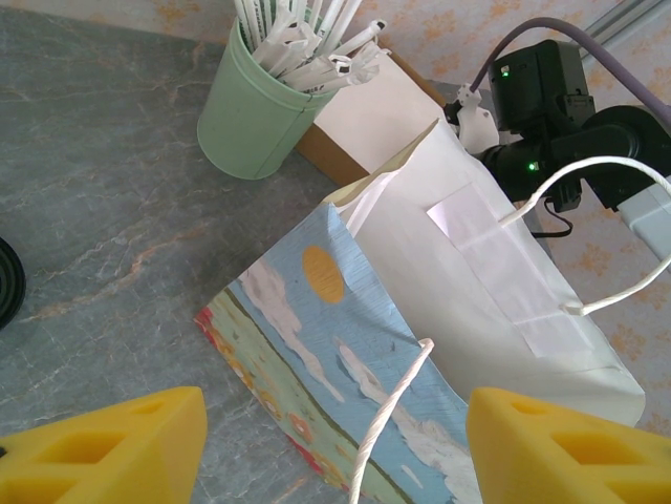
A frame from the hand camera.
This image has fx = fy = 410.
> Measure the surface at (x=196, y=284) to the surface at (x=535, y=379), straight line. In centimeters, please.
The distance is about 30.9 centimeters.
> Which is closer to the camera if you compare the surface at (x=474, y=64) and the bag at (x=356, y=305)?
The bag at (x=356, y=305) is closer to the camera.
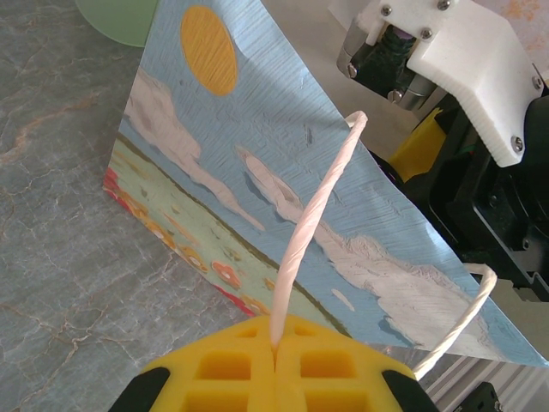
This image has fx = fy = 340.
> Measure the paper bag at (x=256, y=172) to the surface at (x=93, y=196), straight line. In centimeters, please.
The distance is about 24.0 centimeters.
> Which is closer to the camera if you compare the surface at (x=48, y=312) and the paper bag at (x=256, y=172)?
The paper bag at (x=256, y=172) is closer to the camera.
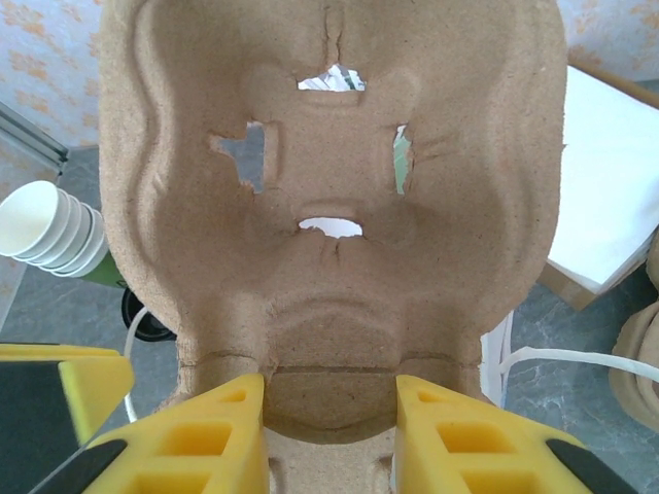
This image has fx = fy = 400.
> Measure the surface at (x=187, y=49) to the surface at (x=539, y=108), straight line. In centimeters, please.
The distance is about 8.1 centimeters.
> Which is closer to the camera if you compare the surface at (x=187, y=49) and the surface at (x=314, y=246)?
The surface at (x=187, y=49) is closer to the camera.
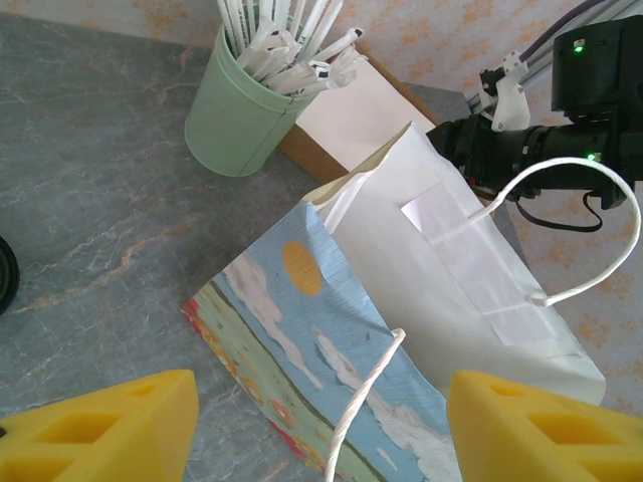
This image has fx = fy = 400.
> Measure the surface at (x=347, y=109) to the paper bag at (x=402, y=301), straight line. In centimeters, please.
The distance is about 30.8 centimeters.
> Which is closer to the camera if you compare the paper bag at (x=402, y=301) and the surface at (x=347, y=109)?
The paper bag at (x=402, y=301) is closer to the camera.
